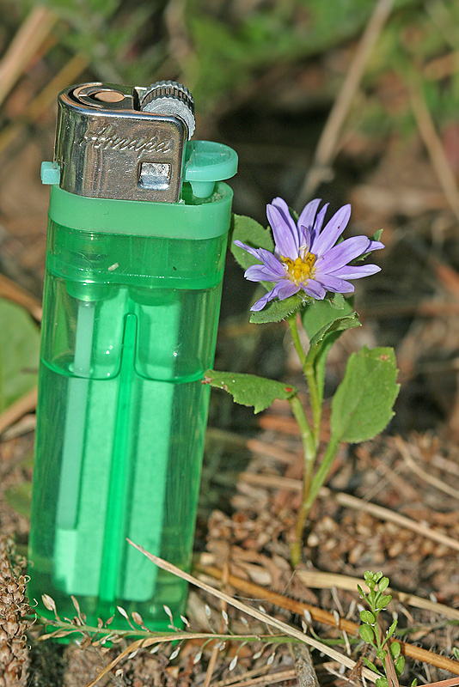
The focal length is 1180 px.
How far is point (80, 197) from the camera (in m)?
0.16
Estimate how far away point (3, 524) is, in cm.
19.3
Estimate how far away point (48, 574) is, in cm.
17.8
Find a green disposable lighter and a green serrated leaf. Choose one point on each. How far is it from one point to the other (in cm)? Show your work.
Green disposable lighter: at (124, 348), depth ≈ 17.1 cm
Green serrated leaf: at (364, 396), depth ≈ 18.1 cm
Offset across the image ≈ 3.7 cm
Depth offset = 18.1 - 17.1 = 1.0 cm
Straight-line distance = sqrt(offset across the image^2 + depth offset^2) = sqrt(3.7^2 + 1.0^2) = 3.8 cm
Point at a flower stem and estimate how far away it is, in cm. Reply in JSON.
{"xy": [306, 437], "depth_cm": 18.2}
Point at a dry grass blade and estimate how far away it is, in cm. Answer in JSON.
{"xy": [254, 612], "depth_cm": 17.4}
